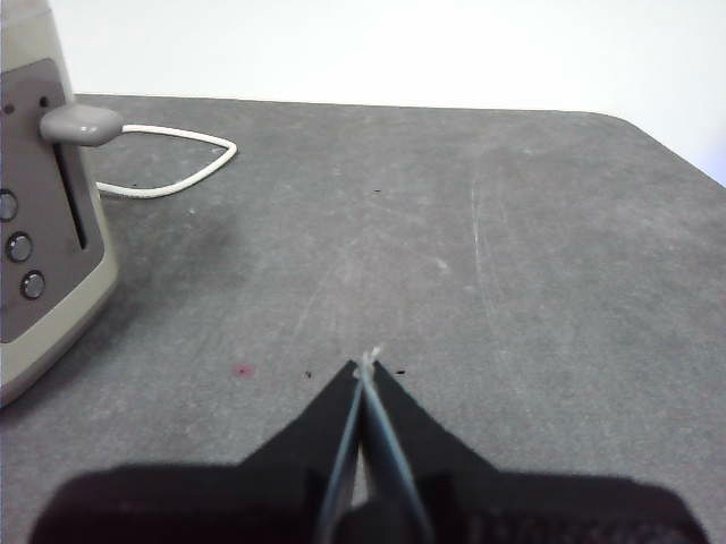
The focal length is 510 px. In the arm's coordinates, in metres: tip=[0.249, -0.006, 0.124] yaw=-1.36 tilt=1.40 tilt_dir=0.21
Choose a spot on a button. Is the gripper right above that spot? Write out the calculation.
Button: at (19, 247)
Where the gripper would land: below the image
Error right in the image ≈ -0.159 m
Error up in the image ≈ 0.104 m
Image right, in the arm's axes = (cos(yaw), sin(yaw)) = (cos(-1.36), sin(-1.36)) = (0.209, -0.978)
Image up, in the arm's axes = (-sin(yaw), cos(yaw)) = (0.978, 0.209)
Move = error right × image right + error up × image up = -0.159 × (0.209, -0.978) + 0.104 × (0.978, 0.209) = (0.068, 0.177) m
Goal = tip + move = (0.249, -0.006) + (0.068, 0.177) = (0.317, 0.171) m
Distance to move = √(0.068² + 0.177²) = 0.190 m
Lined up (within 0.02 m)? 0.190 ≥ 0.02, so no
